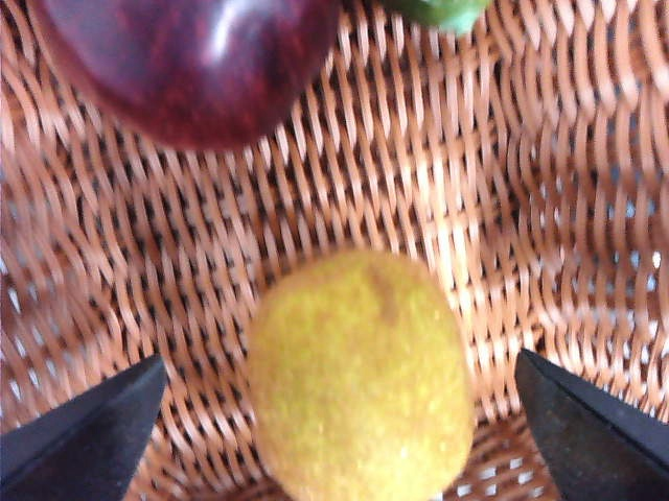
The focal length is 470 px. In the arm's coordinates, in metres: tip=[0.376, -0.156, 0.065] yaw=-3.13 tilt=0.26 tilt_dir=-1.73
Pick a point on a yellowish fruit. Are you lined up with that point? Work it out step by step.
Yellowish fruit: at (360, 376)
Going straight down, the gripper lands at: (346, 364)
Gap right in the image: about 0.002 m
Gap up in the image: about 0.003 m
Image right, in the arm's axes = (cos(yaw), sin(yaw)) = (cos(-3.13), sin(-3.13)) = (-1.000, -0.012)
Image up, in the arm's axes = (-sin(yaw), cos(yaw)) = (0.012, -1.000)
Move = gap right * image right + gap up * image up = 0.002 * (-1.000, -0.012) + 0.003 * (0.012, -1.000) = (-0.002, -0.003) m
Target = tip + move = (0.376, -0.156) + (-0.002, -0.003) = (0.374, -0.159) m
Length of the move = sqrt((-0.002)^2 + (-0.003)^2) = 0.004 m
Lined up (within 0.02 m)? 0.004 < 0.02, so yes
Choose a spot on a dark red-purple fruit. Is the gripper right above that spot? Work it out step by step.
Dark red-purple fruit: at (188, 63)
Going straight down, the gripper lands at: (346, 364)
Gap right in the image: about -0.029 m
Gap up in the image: about 0.067 m
Image right, in the arm's axes = (cos(yaw), sin(yaw)) = (cos(-3.13), sin(-3.13)) = (-1.000, -0.012)
Image up, in the arm's axes = (-sin(yaw), cos(yaw)) = (0.012, -1.000)
Move = gap right * image right + gap up * image up = -0.029 * (-1.000, -0.012) + 0.067 * (0.012, -1.000) = (0.030, -0.067) m
Target = tip + move = (0.376, -0.156) + (0.030, -0.067) = (0.406, -0.223) m
Length of the move = sqrt(0.030^2 + (-0.067)^2) = 0.073 m
Lined up (within 0.02 m)? 0.073 >= 0.02, so no
